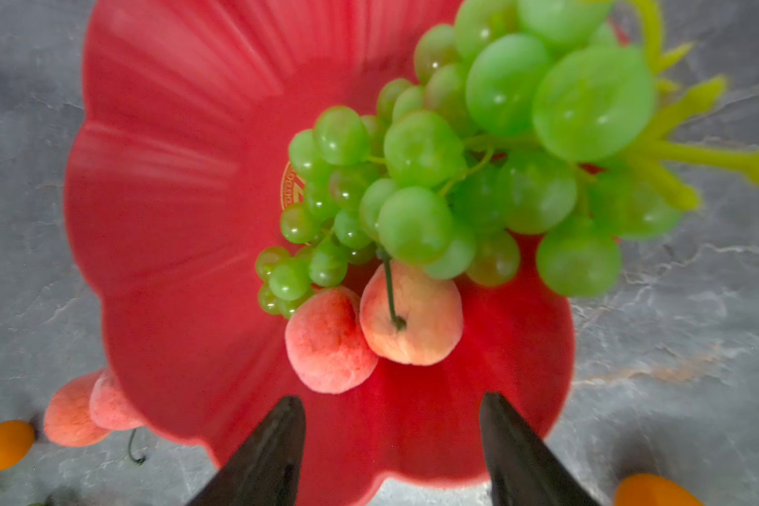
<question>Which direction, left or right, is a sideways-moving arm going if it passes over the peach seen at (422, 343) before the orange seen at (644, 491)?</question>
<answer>right</answer>
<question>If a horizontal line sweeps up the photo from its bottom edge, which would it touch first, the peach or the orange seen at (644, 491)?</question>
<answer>the orange</answer>
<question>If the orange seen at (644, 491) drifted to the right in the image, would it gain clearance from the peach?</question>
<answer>yes</answer>
